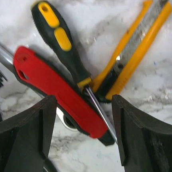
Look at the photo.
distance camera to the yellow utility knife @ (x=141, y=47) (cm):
15.8
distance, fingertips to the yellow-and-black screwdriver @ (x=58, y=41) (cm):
6.4
